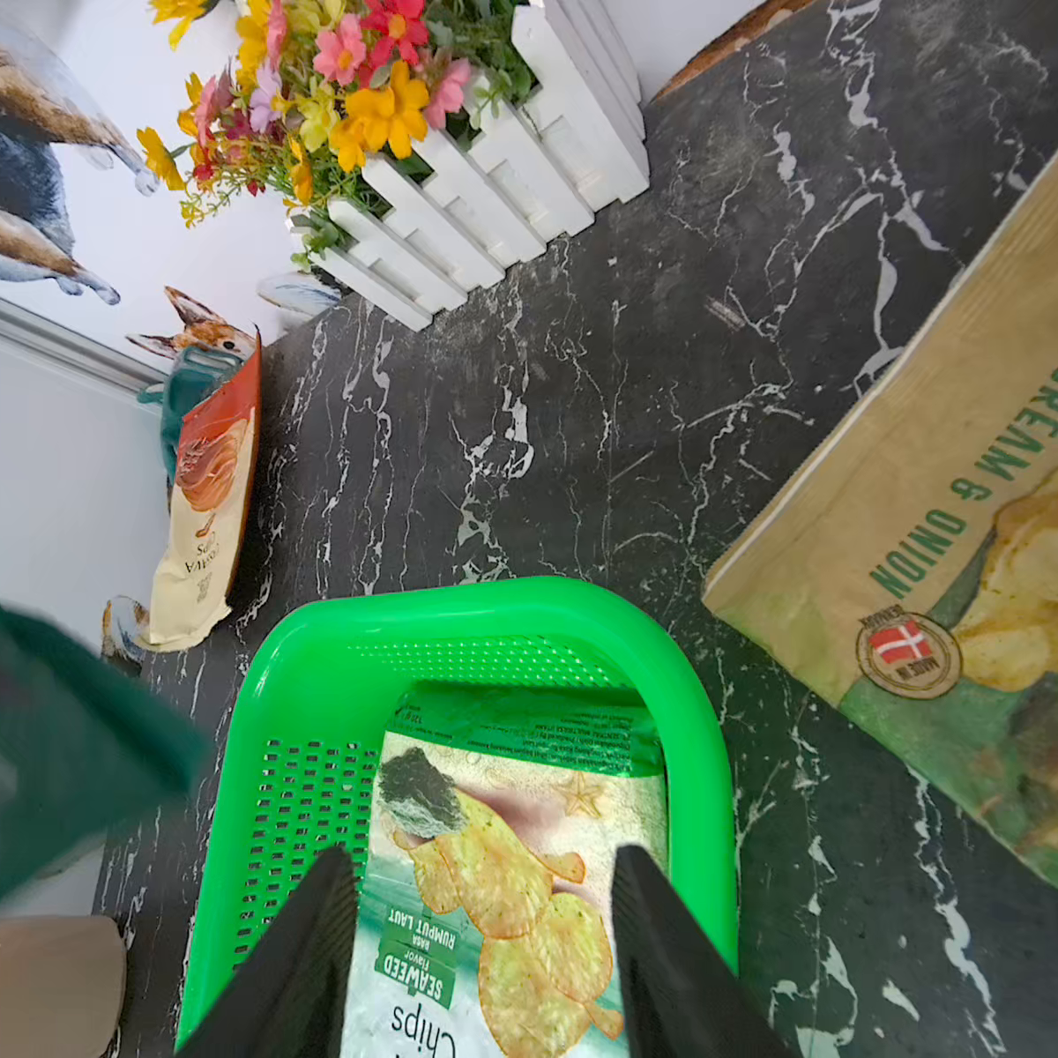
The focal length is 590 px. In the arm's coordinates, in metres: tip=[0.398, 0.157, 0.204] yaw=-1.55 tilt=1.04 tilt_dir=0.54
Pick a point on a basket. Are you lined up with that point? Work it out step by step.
Basket: at (540, 629)
Going straight down, the gripper lands at: (713, 844)
Offset right in the picture ≈ -0.057 m
Offset up in the picture ≈ 0.065 m
Picture right, in the arm's axes = (cos(yaw), sin(yaw)) = (cos(-1.55), sin(-1.55)) = (0.021, -1.000)
Picture up, in the arm's axes = (-sin(yaw), cos(yaw)) = (1.000, 0.021)
Move = offset right × picture right + offset up × picture up = -0.057 × (0.021, -1.000) + 0.065 × (1.000, 0.021) = (0.064, 0.058) m
Target = tip + move = (0.398, 0.157) + (0.064, 0.058) = (0.462, 0.215) m
Length of the move = √(0.064² + 0.058²) = 0.086 m
Lined up (within 0.02 m)? 0.086 ≥ 0.02, so no
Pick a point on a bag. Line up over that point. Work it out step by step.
Bag: at (1046, 567)
Going straight down, the gripper lands at: (713, 844)
Offset right in the picture ≈ 0.090 m
Offset up in the picture ≈ 0.073 m
Picture right, in the arm's axes = (cos(yaw), sin(yaw)) = (cos(-1.55), sin(-1.55)) = (0.021, -1.000)
Picture up, in the arm's axes = (-sin(yaw), cos(yaw)) = (1.000, 0.021)
Move = offset right × picture right + offset up × picture up = 0.090 × (0.021, -1.000) + 0.073 × (1.000, 0.021) = (0.075, -0.088) m
Target = tip + move = (0.398, 0.157) + (0.075, -0.088) = (0.473, 0.069) m
Length of the move = √(0.075² + (-0.088)²) = 0.116 m
Lined up before moving (within 0.02 m)? 0.116 ≥ 0.02, so no
